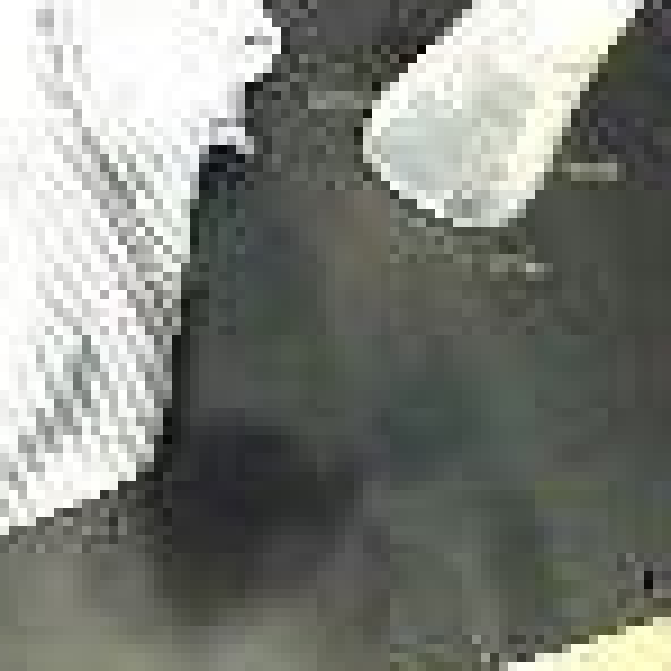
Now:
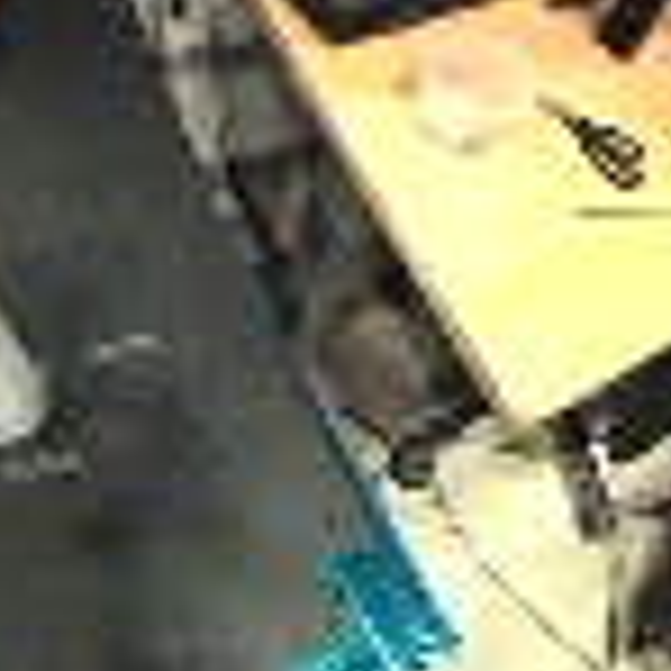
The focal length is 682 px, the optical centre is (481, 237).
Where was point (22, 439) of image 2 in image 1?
[493, 229]
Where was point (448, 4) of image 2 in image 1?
out of view
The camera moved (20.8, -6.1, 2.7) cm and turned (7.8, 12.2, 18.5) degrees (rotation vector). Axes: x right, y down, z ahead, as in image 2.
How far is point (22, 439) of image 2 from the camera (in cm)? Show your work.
Match in image 1: (493, 229)
Lens distortion: too large to triangulate
Estimated depth ~ 35.8 cm
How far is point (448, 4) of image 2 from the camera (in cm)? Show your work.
Match in image 1: out of view, so can't triangulate
Estimated depth ~ 79.6 cm
